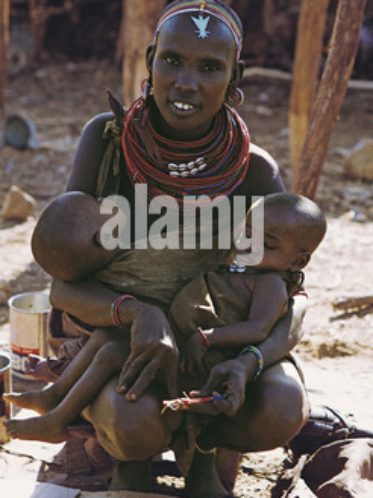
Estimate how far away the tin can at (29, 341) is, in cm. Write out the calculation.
Opposite edges: (29, 291), (31, 380)
Physical size: about 36.7 cm
Size in pixels = sqrt((31 - 29)^2 + (380 - 291)^2) = 89 px
Focal length: about 820 px
Distance from the camera = focal length * physical size / size in pixels = 820 * 36.7 / 89 = 338.1 cm
